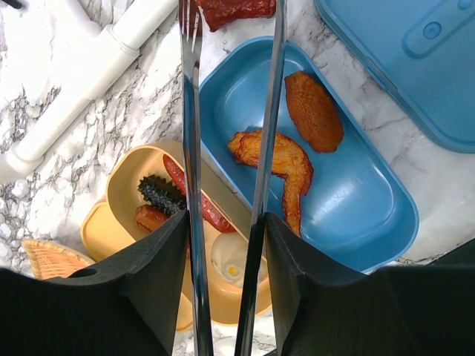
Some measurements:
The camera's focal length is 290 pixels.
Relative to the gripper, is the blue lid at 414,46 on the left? Nope.
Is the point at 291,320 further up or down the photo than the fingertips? In the photo, the point at 291,320 appears further down.
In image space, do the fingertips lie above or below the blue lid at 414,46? The fingertips appear below the blue lid at 414,46 in the image.
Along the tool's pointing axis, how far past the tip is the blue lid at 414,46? I'd say 116 mm.
